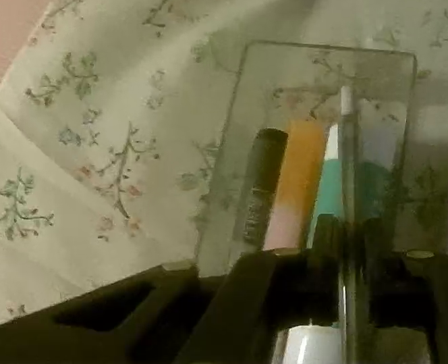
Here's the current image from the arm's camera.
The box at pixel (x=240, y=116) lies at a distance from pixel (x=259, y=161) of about 3.0 centimeters.
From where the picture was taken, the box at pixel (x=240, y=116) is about 24.2 centimeters away.
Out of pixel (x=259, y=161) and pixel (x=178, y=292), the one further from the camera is pixel (x=259, y=161).
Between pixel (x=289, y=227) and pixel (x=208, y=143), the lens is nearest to pixel (x=289, y=227).
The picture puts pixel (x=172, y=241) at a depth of 23.6 centimeters.
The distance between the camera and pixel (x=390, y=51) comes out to 22.8 centimeters.
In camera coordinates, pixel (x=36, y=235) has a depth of 26.4 centimeters.
